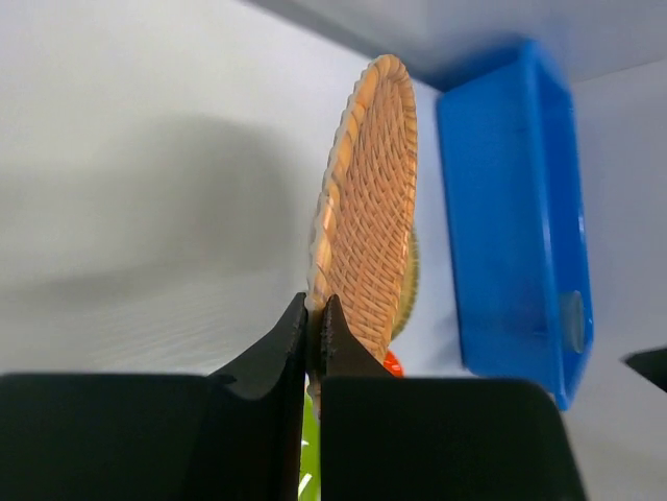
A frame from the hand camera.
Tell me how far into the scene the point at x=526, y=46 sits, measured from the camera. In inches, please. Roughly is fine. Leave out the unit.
21

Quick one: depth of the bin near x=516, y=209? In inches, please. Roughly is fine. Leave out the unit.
22

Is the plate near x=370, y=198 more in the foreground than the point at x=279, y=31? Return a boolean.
True

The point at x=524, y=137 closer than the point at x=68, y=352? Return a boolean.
False

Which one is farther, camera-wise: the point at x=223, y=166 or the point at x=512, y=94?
point at x=512, y=94

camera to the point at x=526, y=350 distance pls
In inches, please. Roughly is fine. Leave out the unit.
22

